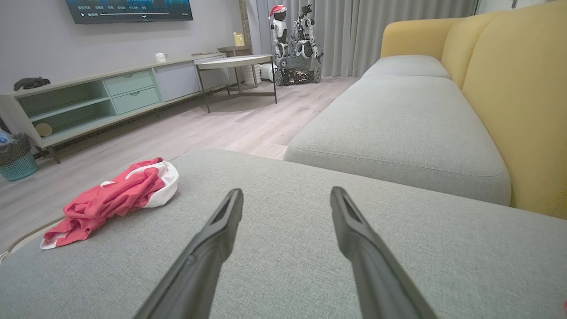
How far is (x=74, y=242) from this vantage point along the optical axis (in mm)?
337

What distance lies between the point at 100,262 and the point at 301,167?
0.382 metres

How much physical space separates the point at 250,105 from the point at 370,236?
248.3cm

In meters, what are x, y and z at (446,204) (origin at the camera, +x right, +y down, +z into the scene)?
(0.254, 0.042, 0.336)

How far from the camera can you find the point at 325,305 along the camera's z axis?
0.214 meters

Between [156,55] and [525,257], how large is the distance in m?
2.775

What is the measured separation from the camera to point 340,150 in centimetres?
59.0

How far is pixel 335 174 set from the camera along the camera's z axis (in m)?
0.442

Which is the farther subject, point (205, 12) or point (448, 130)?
point (205, 12)

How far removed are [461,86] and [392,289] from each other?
161.6cm

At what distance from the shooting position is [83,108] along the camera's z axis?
1.748 metres

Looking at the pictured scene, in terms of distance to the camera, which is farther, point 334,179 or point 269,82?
point 269,82

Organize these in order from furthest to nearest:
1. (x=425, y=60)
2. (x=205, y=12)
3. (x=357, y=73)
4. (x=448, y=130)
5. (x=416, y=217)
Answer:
(x=357, y=73) > (x=205, y=12) > (x=425, y=60) > (x=448, y=130) > (x=416, y=217)

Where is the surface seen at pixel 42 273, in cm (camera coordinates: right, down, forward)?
(-35.0, 13.9, 29.6)

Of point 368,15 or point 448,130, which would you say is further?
point 368,15

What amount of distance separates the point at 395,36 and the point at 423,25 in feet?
0.884

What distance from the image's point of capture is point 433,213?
0.312 meters

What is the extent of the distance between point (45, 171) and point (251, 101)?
6.273 feet

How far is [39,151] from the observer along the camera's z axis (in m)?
1.622

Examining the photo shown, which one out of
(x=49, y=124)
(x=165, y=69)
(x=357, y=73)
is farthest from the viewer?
(x=357, y=73)

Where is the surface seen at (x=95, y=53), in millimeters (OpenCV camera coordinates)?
(-1643, -1086, 1827)

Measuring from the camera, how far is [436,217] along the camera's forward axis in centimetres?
30.3

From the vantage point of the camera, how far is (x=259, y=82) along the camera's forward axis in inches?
134.80
